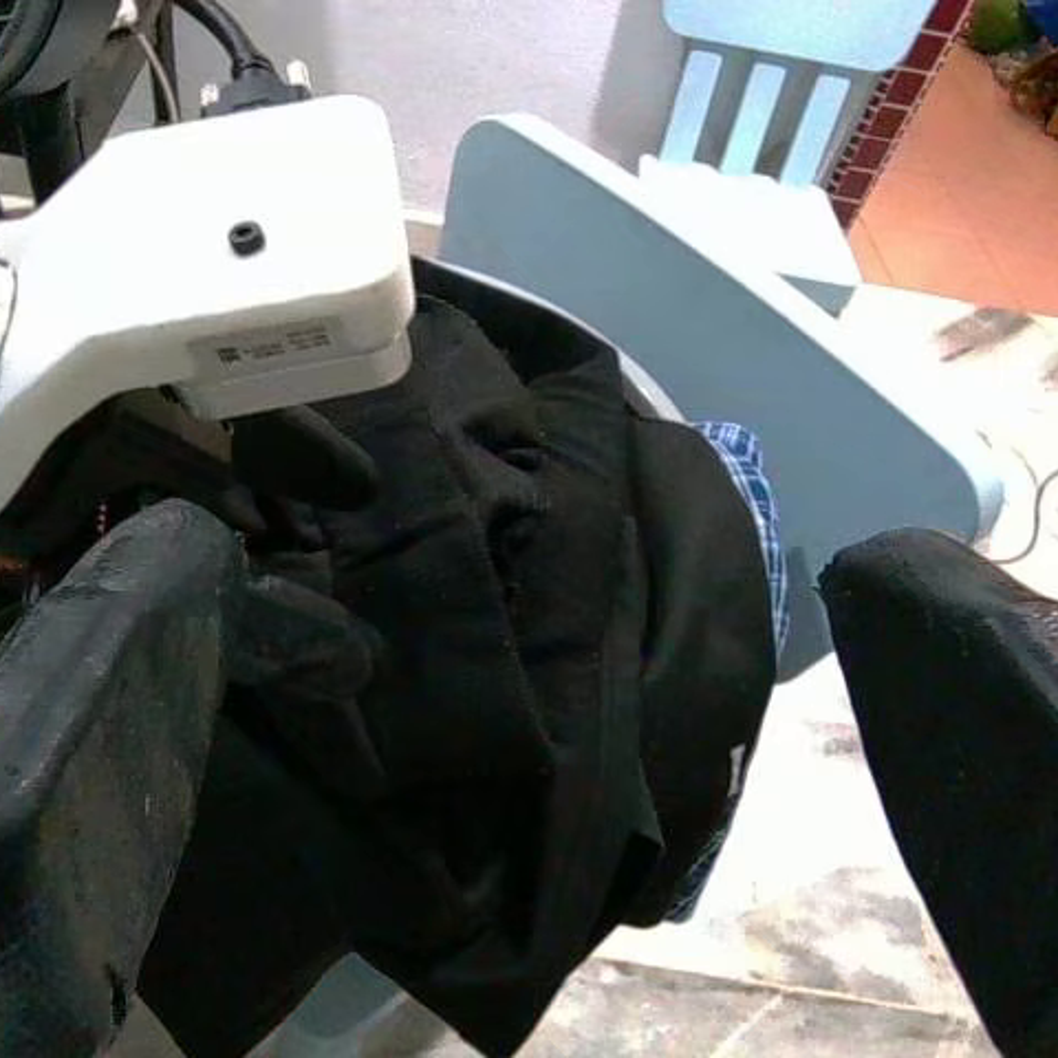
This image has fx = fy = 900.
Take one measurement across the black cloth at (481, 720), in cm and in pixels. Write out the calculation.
Physical size ≈ 25.9 cm
Opposite edges: (396, 977), (607, 345)
Size in the image = √((607 - 396)² + (977 - 345)²) = 666 px
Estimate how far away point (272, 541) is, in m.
0.259
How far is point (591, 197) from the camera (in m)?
0.449
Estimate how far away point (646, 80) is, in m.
1.226
